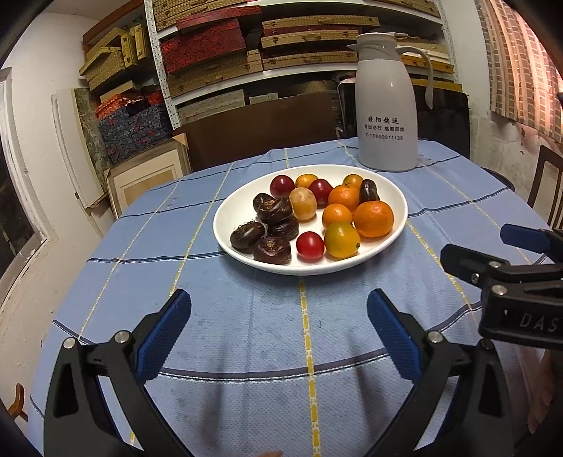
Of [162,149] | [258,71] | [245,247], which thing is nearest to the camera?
[245,247]

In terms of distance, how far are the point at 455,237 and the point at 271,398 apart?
275 mm

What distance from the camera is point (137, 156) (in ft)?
3.44

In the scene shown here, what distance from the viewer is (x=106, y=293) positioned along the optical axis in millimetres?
249

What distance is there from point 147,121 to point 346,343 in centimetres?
147.6

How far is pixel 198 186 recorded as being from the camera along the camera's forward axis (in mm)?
509

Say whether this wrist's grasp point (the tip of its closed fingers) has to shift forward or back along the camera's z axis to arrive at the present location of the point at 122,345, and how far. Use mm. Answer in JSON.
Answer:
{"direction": "back", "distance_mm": 73}

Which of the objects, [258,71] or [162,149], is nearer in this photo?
[258,71]

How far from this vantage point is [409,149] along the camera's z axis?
0.36 m

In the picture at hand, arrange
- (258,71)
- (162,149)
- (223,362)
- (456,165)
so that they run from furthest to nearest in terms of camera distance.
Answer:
(162,149)
(258,71)
(456,165)
(223,362)

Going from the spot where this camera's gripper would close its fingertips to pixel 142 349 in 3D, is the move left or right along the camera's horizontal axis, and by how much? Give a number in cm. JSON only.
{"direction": "left", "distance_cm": 5.0}

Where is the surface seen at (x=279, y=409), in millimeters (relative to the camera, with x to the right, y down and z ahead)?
(0, 131, 119)

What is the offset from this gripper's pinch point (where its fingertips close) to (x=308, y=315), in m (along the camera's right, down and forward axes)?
(0.027, 0.041, 0.053)

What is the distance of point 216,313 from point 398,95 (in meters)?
0.46

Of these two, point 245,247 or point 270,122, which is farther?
point 270,122

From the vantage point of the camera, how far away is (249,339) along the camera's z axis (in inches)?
6.87

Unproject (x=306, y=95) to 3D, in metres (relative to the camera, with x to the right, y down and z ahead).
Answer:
(0.147, -0.729, 0.985)

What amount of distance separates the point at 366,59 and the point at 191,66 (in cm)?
95.5

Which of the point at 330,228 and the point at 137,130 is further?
the point at 137,130

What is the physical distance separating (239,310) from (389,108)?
0.41m

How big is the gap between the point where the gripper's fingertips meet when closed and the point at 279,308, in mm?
77

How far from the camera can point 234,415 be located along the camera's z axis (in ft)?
0.39

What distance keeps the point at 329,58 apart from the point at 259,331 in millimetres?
1274

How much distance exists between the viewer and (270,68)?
90.0cm

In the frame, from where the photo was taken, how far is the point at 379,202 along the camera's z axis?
0.715 ft

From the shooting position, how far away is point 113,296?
0.24 metres

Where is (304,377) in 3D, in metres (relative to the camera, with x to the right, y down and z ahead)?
(0.020, 0.112, 0.138)
